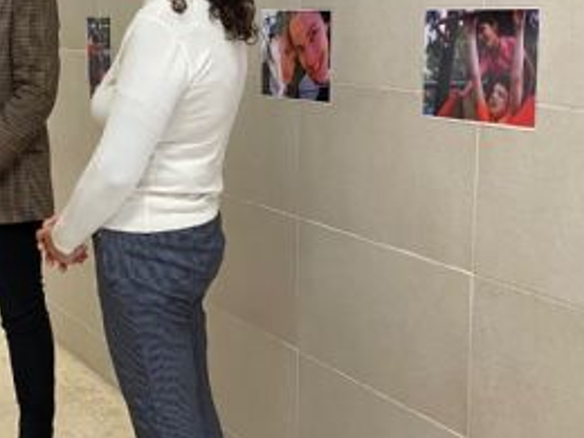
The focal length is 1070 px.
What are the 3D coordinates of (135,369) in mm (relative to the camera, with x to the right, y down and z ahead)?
(-283, 272, 1917)

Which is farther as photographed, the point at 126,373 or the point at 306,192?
the point at 306,192

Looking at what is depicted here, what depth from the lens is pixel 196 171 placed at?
185 centimetres

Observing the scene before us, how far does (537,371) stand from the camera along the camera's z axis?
180 cm

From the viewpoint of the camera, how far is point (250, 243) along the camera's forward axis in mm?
2545

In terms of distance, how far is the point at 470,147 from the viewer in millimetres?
1878

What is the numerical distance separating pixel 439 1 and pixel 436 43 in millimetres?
75

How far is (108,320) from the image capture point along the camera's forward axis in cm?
195

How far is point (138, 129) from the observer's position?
1726 mm

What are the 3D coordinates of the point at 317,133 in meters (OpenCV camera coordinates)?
(0.05, -0.18, 2.26)

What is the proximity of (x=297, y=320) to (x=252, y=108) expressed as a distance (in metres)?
0.50

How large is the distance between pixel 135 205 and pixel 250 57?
737 mm

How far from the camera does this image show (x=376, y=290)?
214cm

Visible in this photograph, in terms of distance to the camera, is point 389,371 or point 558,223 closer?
point 558,223

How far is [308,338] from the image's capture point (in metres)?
2.37

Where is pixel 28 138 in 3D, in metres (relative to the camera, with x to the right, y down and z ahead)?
(-0.58, -0.18, 2.31)

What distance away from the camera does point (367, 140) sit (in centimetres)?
212

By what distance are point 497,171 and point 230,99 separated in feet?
1.53

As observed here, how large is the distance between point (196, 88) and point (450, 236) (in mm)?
538

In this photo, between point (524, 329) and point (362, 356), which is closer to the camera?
point (524, 329)

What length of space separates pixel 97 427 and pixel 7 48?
1.26 m
